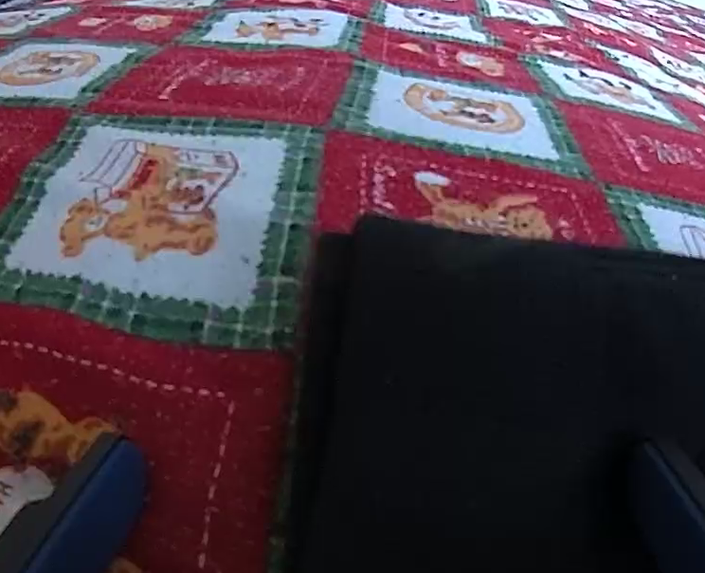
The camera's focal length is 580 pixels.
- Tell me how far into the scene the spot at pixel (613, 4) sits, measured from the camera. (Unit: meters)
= 0.832
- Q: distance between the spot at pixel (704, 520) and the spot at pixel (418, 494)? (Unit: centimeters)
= 4.7
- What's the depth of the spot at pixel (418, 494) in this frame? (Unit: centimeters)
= 9.3
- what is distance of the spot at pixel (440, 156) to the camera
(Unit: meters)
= 0.193
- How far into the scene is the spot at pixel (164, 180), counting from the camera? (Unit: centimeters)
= 16.6
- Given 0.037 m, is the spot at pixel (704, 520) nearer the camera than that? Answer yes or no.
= No
